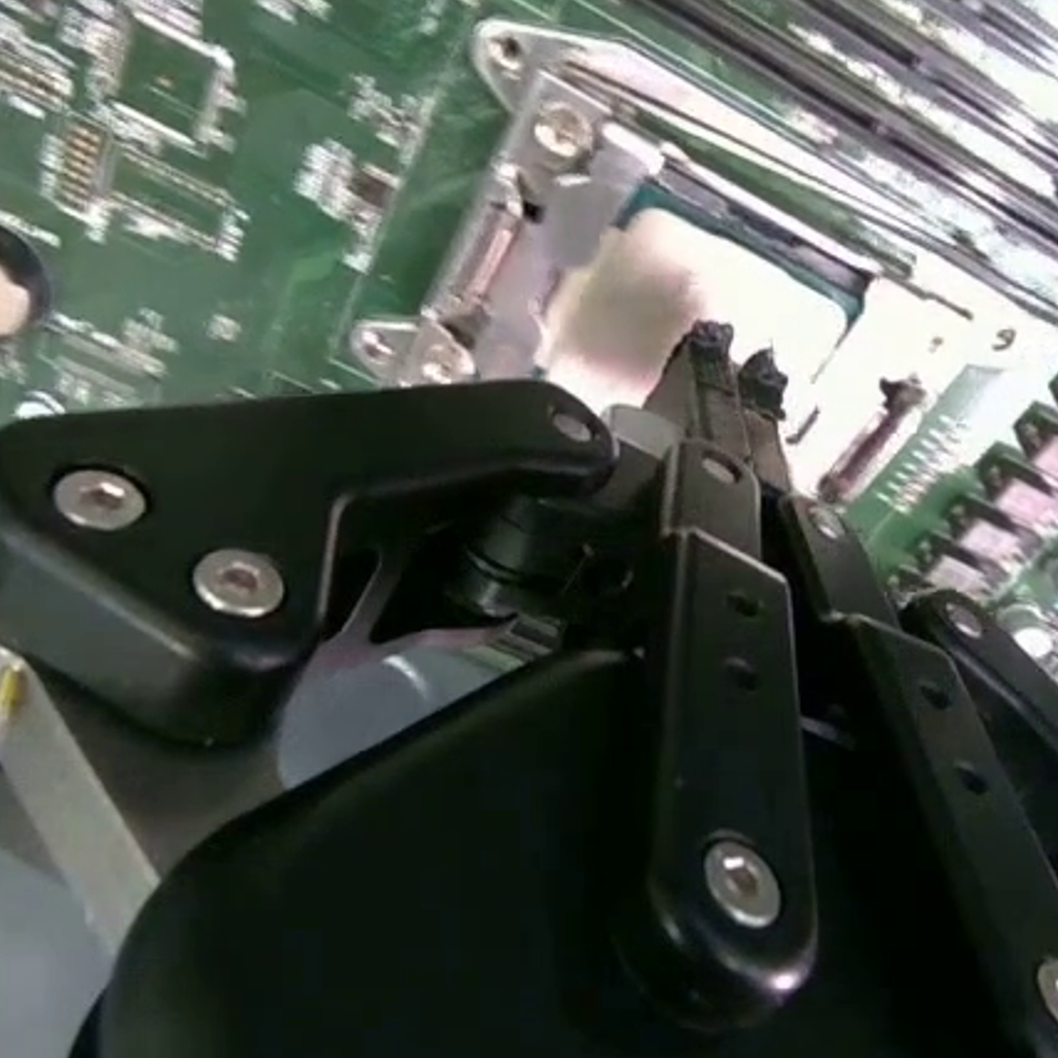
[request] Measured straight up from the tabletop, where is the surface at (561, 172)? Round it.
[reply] About 0 inches.
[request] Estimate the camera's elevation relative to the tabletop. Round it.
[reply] About 6 inches.
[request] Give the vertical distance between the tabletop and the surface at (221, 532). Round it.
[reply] About 4 inches.
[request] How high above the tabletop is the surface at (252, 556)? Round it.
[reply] About 4 inches.
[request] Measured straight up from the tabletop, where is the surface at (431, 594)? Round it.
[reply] About 3 inches.
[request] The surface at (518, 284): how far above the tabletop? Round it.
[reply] About 0 inches.
